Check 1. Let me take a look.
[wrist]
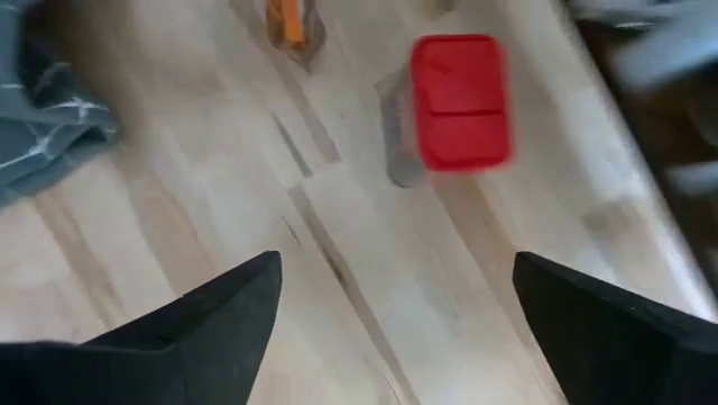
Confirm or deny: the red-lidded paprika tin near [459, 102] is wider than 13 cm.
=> no
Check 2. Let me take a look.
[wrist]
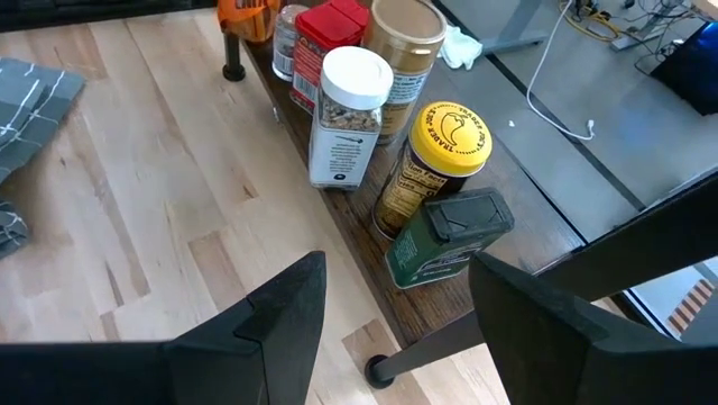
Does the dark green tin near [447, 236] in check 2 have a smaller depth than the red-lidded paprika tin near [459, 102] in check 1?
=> no
